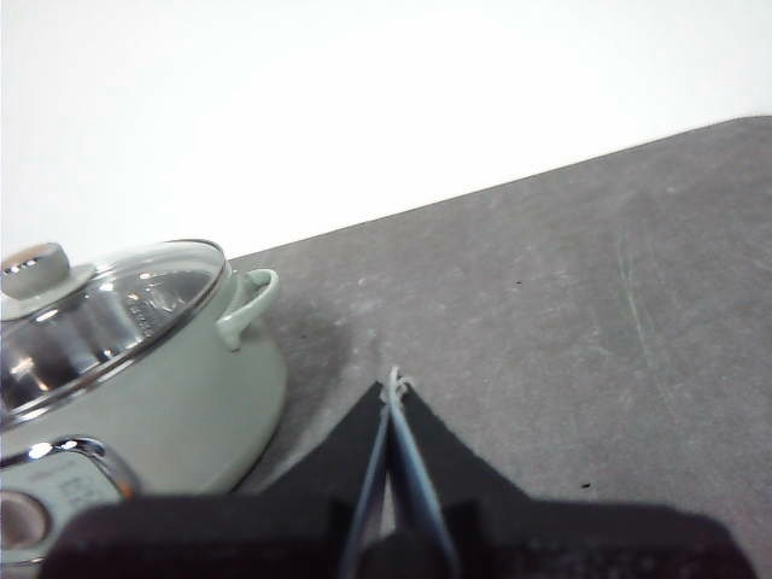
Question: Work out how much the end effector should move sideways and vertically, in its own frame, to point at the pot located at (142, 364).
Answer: left: 14.8 cm, then down: 8.6 cm

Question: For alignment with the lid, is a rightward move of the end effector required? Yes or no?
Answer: no

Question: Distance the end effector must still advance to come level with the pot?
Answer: 17.8 cm

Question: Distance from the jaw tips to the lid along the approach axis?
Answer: 25.3 cm

